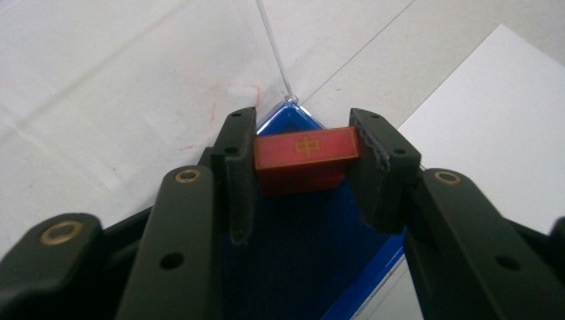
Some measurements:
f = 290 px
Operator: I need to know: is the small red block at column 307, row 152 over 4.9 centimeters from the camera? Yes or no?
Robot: Yes
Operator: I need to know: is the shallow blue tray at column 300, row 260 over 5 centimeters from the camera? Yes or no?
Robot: Yes
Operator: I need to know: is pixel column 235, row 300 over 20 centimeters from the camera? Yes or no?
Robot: No
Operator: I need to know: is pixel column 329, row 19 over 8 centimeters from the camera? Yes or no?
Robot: Yes
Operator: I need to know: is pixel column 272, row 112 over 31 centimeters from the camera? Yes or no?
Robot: No
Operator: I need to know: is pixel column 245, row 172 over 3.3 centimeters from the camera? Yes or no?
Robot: Yes
